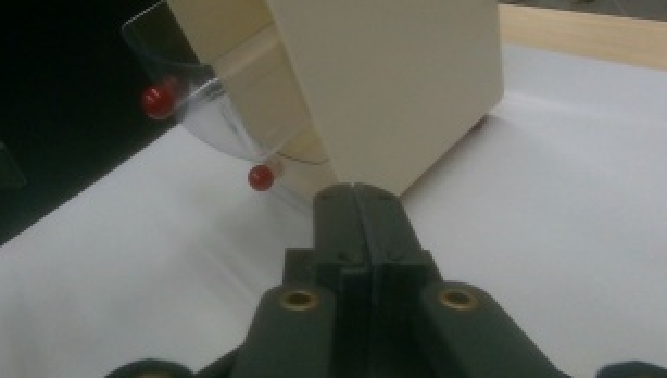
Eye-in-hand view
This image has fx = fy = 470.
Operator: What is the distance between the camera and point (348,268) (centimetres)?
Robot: 7.6
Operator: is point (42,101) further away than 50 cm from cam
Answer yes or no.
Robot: Yes
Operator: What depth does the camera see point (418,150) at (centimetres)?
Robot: 31.2
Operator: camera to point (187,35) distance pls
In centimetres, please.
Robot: 30.5
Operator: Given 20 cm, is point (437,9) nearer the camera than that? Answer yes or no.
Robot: No
